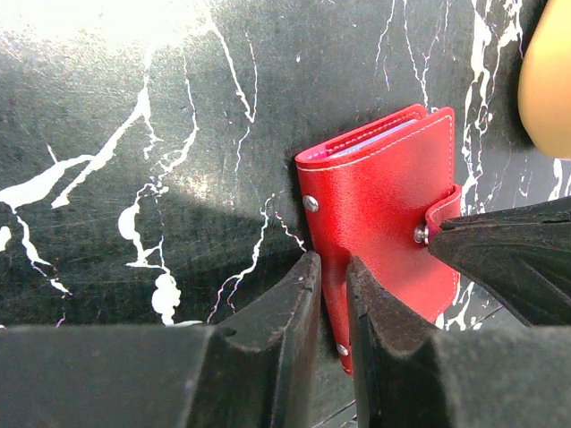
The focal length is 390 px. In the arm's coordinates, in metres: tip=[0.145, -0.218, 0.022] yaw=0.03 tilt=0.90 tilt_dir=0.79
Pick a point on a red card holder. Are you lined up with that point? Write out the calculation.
Red card holder: pixel (379, 190)
Where the gripper would land if it went straight down: (331, 262)
Gap right in the picture ≈ 0.017 m
Gap up in the picture ≈ 0.028 m
Picture right, in the arm's axes = (cos(yaw), sin(yaw)) = (cos(0.03), sin(0.03)) = (1.000, 0.030)
Picture up, in the arm's axes = (-sin(yaw), cos(yaw)) = (-0.030, 1.000)
Move = gap right × picture right + gap up × picture up = 0.017 × (1.000, 0.030) + 0.028 × (-0.030, 1.000) = (0.016, 0.029) m
New position = tip + move = (0.145, -0.218) + (0.016, 0.029) = (0.161, -0.189) m
Distance to move = √(0.016² + 0.029²) = 0.033 m
Lined up (within 0.02 m)? 0.033 ≥ 0.02, so no
